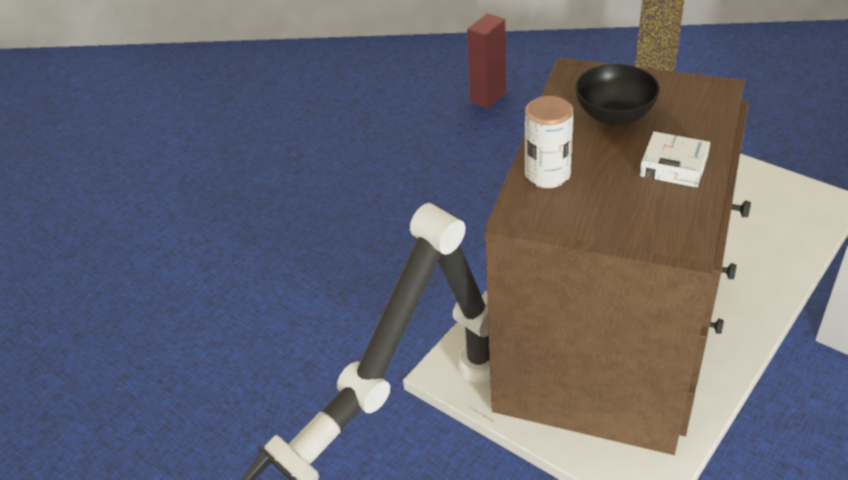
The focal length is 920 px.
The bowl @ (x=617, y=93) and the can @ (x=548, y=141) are 0.26 meters apart.
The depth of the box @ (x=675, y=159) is 1.33 meters.
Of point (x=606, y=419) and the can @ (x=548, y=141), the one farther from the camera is point (x=606, y=419).
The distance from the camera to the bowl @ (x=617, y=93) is 1.49 meters.
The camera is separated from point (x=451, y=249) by 1.34 meters.
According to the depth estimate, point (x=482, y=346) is 1.58 meters from the camera.
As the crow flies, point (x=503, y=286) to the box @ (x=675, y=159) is 0.31 meters.
